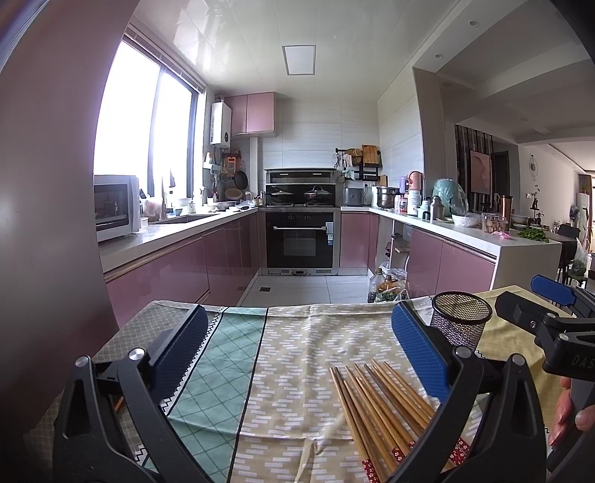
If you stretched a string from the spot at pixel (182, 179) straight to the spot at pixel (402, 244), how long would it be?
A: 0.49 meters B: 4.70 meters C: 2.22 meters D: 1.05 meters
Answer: C: 2.22 meters
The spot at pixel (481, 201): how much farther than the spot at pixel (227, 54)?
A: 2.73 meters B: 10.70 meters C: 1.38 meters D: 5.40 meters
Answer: C: 1.38 meters
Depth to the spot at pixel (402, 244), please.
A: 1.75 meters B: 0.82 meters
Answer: A: 1.75 meters
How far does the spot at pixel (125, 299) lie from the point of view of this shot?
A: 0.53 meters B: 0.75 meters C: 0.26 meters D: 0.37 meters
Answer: A: 0.53 meters
